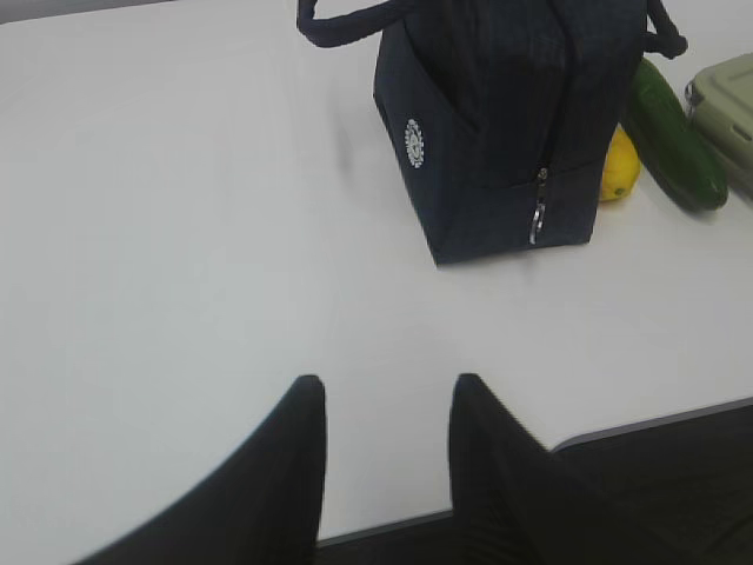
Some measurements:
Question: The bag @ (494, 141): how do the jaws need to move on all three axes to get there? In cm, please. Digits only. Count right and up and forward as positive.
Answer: (+6.6, +1.9, +25.2)

